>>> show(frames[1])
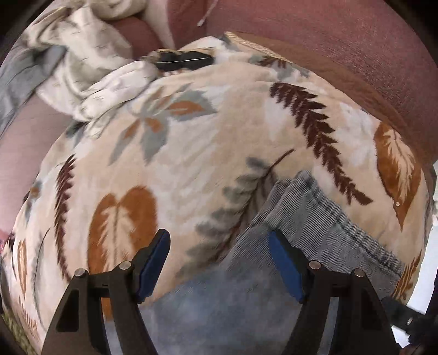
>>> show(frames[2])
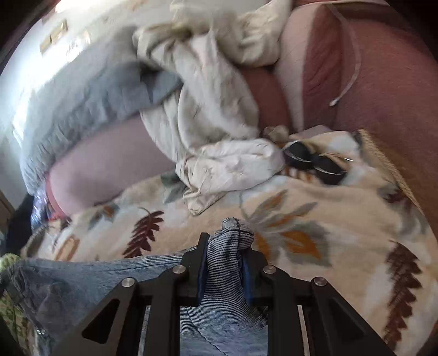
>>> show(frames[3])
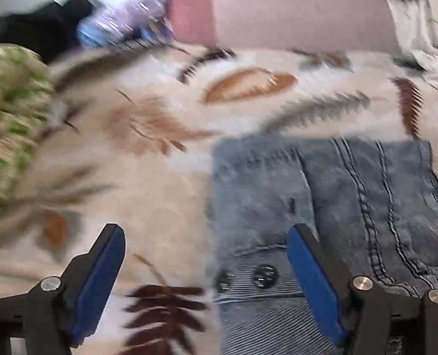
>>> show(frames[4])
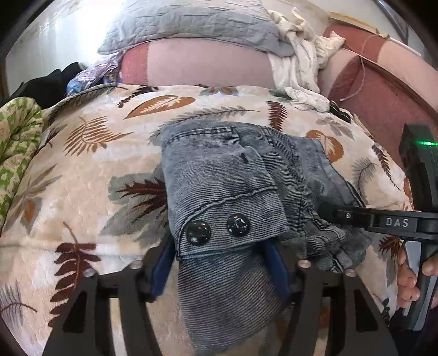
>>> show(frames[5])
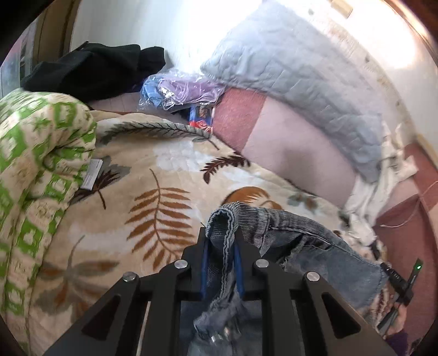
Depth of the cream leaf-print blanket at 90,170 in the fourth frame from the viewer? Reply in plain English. I'd estimate 0.193 m.
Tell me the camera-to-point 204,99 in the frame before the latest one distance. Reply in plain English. Somewhere near 0.385 m.
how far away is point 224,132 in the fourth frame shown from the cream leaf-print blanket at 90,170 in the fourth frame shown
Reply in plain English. ~0.199 m
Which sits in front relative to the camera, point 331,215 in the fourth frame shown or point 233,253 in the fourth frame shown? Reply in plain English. Closer: point 233,253 in the fourth frame shown
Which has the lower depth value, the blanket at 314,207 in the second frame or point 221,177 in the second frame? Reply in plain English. Closer: the blanket at 314,207 in the second frame
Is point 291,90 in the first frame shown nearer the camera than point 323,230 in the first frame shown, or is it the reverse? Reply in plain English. It's point 323,230 in the first frame shown.
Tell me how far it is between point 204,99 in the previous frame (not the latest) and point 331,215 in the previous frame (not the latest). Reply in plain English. Somewhere around 0.382 m.
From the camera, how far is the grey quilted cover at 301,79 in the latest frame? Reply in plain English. Around 0.289 m.
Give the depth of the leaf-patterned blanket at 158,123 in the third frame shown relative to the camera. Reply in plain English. Roughly 0.370 m from the viewpoint.
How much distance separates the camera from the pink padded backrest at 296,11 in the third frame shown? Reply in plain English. The pink padded backrest at 296,11 in the third frame shown sits about 0.487 m away.
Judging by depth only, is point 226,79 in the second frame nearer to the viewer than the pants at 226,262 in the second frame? no
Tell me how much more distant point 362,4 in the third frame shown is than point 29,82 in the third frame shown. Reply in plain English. by 0.136 m
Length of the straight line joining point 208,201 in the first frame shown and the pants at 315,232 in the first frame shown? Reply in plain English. Roughly 0.102 m in a straight line.
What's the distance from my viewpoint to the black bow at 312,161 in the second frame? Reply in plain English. Maybe 0.232 m.
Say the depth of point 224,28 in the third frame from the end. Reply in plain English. 0.508 m.
